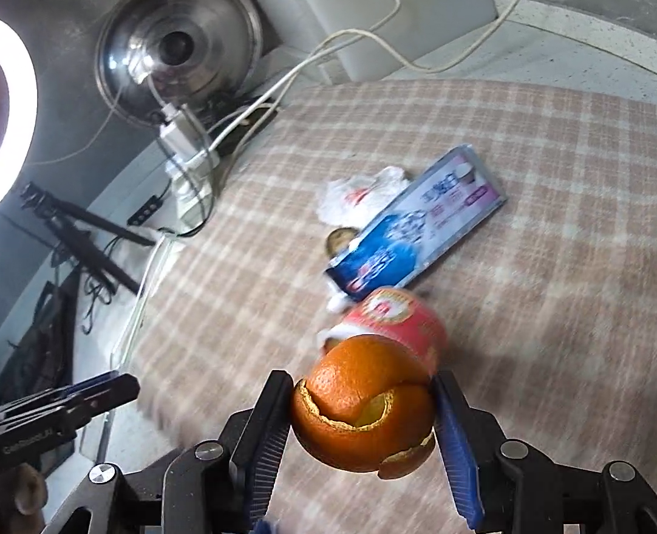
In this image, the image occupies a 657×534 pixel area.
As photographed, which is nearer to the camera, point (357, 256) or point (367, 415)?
point (367, 415)

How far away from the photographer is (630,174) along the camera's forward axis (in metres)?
0.218

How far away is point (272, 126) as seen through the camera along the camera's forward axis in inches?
19.42

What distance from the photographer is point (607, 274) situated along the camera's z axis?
188mm

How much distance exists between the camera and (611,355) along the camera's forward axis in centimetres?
16.0

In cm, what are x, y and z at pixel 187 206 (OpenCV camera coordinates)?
(-17.8, -7.6, 44.4)

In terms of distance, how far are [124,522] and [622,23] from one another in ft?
1.859

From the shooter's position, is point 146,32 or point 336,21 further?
point 146,32

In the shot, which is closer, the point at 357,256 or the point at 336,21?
the point at 357,256

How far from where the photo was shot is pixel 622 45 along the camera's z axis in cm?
28.5

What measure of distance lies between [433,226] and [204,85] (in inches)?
20.86

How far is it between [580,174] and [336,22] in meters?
0.342

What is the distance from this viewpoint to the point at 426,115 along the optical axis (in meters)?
0.366

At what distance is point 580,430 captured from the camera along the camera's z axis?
5.84 inches

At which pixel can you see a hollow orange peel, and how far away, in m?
[364, 414], 0.094 m

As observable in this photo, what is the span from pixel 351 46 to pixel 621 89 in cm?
33.4

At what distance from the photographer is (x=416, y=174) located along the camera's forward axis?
1.058 feet

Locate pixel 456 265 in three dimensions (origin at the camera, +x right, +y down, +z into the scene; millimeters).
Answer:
(91, -1, 255)
